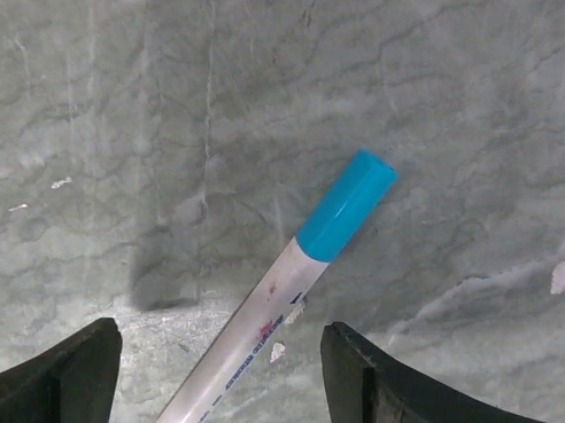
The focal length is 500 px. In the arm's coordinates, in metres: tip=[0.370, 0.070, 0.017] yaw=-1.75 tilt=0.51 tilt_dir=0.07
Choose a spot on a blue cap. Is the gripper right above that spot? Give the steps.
Blue cap: pixel (364, 182)
Spot straight below the gripper: (223, 325)
Offset right in the picture ≈ 0.037 m
Offset up in the picture ≈ 0.046 m
Picture right, in the arm's axes = (cos(yaw), sin(yaw)) = (cos(-1.75), sin(-1.75)) = (-0.178, -0.984)
Picture up, in the arm's axes = (-sin(yaw), cos(yaw)) = (0.984, -0.178)
Move = offset right × picture right + offset up × picture up = 0.037 × (-0.178, -0.984) + 0.046 × (0.984, -0.178) = (0.039, -0.045) m
New position = tip + move = (0.370, 0.070) + (0.039, -0.045) = (0.409, 0.025) m
Length of the move = √(0.039² + (-0.045)²) = 0.060 m
Lined up (within 0.02 m)? 0.060 ≥ 0.02, so no
